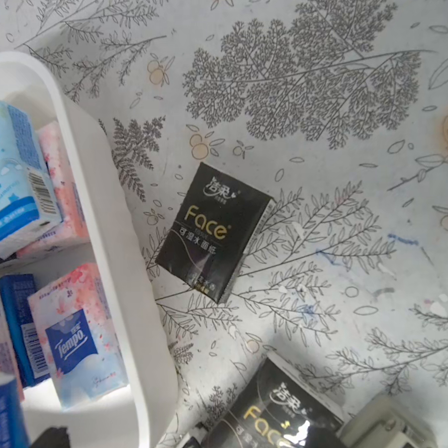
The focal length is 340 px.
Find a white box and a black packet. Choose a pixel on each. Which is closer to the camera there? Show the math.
White box: pixel (116, 428), depth ≈ 22.7 cm
Black packet: pixel (222, 211), depth ≈ 18.4 cm
Comparison: 18.4 < 22.7
Answer: black packet
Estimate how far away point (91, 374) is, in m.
0.199
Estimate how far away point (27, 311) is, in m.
0.234
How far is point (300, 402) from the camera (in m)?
0.168
